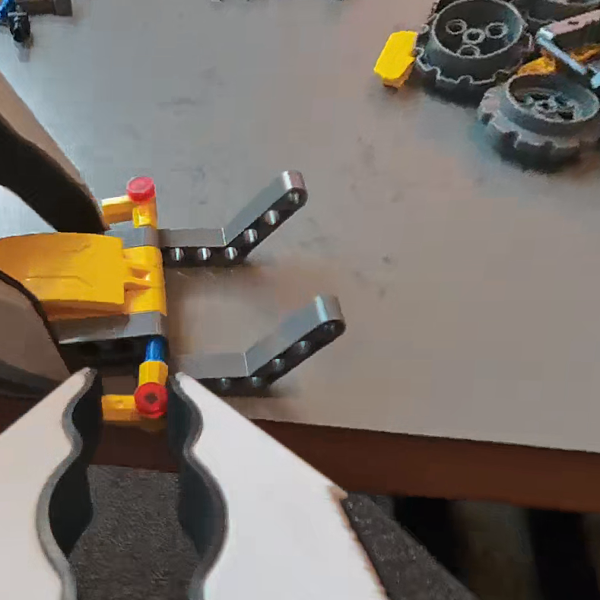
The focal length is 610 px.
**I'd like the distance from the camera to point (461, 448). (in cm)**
About 16.8 centimetres

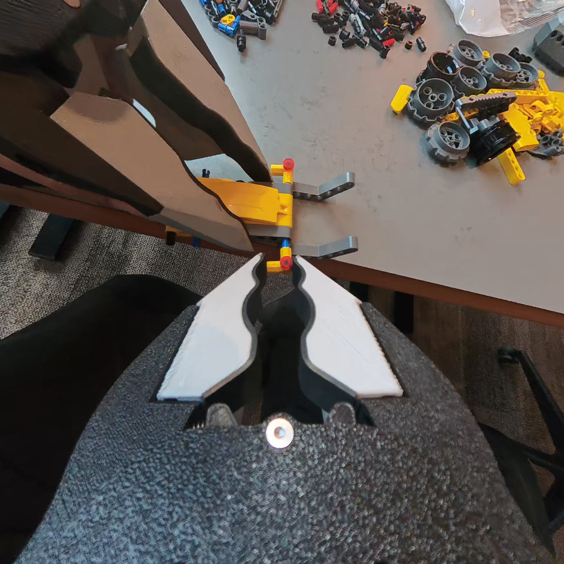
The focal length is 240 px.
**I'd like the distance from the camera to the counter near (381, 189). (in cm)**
About 19.3 centimetres

